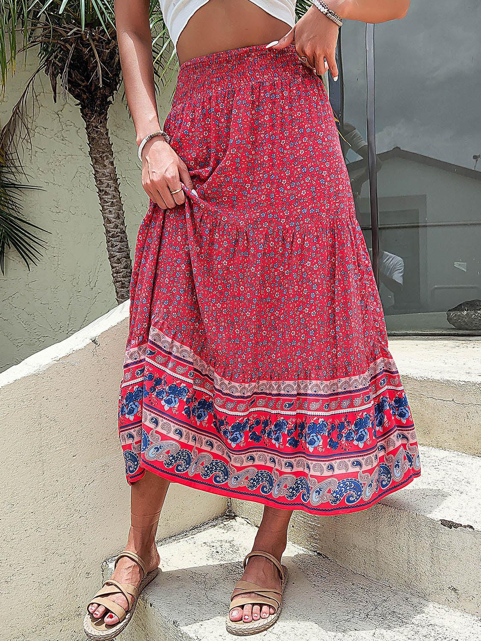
1. How far away does the red floral skirt sit from the point where this was shot?
A) 1.60 meters
B) 0.79 meters
C) 0.39 meters
A
2. How far apart, point to point, are the tan leather sandal at pixel column 258, row 598 and the red floral skirt at pixel column 263, row 306?
A) 2.21 meters
B) 1.09 meters
C) 0.54 meters
C
3. How far does the tan leather sandal at pixel column 258, row 598 lie from the point of view of this shot?
A) 0.40 meters
B) 0.80 meters
C) 0.20 meters
D) 1.59 meters
D
